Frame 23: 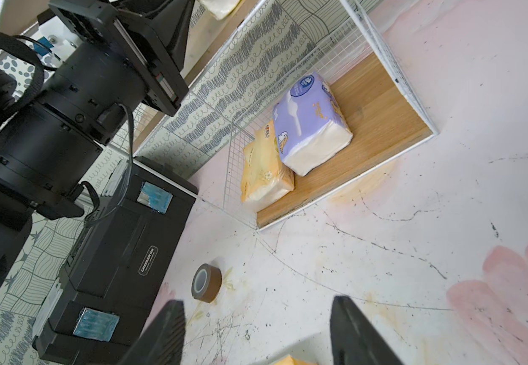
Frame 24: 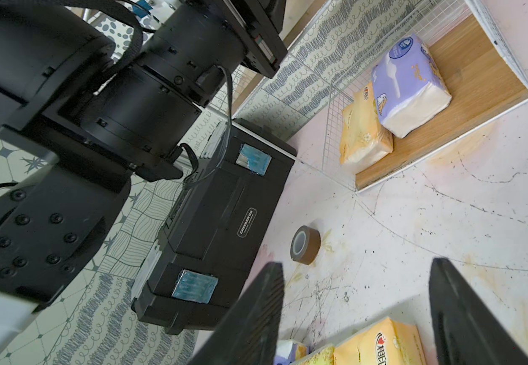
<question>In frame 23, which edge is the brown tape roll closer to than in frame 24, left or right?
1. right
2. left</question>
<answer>2. left</answer>
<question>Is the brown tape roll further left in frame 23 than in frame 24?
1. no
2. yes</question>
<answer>2. yes</answer>
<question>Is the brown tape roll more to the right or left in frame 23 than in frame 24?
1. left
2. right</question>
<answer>1. left</answer>
